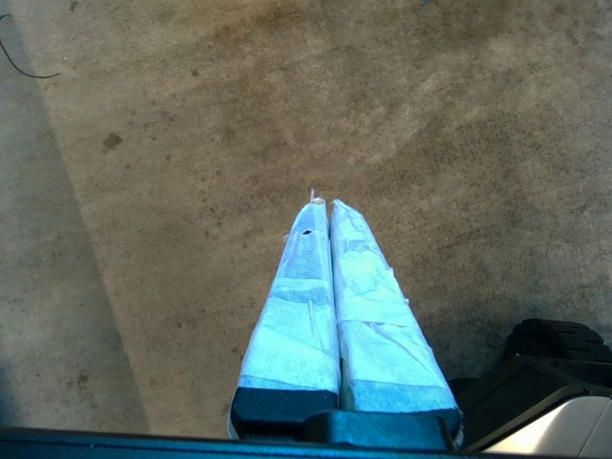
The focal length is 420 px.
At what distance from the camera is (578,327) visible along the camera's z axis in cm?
49.6

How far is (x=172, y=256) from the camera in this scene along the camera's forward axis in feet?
1.788

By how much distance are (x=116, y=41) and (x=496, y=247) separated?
0.567 meters

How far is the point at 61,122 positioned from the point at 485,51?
0.557 metres

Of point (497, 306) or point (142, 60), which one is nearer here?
point (142, 60)

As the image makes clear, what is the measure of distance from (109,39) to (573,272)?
686 mm

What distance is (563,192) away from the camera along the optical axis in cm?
56.3

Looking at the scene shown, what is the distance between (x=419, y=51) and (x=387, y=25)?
5.2 cm

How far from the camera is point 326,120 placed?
0.539 metres

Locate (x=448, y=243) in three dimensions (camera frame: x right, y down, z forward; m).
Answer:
(0.190, 0.019, 0.561)

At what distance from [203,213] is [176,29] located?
23.6cm

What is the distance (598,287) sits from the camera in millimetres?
577

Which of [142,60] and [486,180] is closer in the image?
[142,60]

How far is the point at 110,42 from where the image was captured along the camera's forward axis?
1.700 ft

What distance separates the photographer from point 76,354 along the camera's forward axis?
0.551 m

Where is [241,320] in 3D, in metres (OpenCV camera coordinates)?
(-0.088, 0.125, 0.557)

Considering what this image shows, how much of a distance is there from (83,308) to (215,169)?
10.37 inches

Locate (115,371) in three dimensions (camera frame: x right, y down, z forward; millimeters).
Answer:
(-265, 197, 556)

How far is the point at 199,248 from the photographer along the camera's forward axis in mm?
546

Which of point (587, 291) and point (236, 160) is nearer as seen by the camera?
point (236, 160)

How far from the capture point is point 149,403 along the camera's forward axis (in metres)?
0.562
